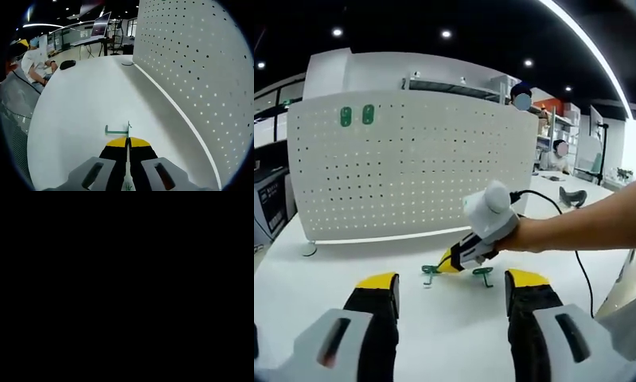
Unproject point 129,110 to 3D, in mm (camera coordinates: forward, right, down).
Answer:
(181, 2, 27)

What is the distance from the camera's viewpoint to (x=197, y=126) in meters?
0.135

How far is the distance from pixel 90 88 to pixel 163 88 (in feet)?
0.707

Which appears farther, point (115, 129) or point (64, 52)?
point (64, 52)

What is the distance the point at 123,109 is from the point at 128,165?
0.375 feet

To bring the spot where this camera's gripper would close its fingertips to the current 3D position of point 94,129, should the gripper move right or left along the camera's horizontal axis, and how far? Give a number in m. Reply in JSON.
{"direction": "left", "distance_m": 0.073}

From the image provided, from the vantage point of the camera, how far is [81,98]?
194mm

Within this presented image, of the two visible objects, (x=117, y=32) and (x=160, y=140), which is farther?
(x=117, y=32)

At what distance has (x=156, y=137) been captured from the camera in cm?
13.8

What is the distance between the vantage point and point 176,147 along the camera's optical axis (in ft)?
0.400

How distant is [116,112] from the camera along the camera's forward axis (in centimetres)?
17.5

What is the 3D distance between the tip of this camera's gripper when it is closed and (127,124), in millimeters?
32

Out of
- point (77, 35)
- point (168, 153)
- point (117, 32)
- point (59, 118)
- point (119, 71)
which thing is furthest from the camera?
point (77, 35)

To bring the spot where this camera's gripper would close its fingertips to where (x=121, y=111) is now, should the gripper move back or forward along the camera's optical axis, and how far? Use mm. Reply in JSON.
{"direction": "forward", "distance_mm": 50}

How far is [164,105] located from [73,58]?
407.4cm

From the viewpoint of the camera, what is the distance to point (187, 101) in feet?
0.526

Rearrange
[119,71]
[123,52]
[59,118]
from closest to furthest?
[59,118] → [119,71] → [123,52]

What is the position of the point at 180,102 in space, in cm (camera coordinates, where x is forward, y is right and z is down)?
(18.1, 13.1, 1.0)

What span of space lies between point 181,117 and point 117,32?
4.616 meters

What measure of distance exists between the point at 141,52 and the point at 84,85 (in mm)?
245

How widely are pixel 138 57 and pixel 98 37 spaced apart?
18.57 inches

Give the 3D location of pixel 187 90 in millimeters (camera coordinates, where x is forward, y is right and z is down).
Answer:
(155, 134, -19)

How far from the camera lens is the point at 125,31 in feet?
13.251

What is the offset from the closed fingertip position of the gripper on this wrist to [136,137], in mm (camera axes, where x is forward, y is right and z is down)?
(11, 3, 13)

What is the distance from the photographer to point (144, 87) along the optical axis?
0.248 metres

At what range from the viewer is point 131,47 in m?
2.174
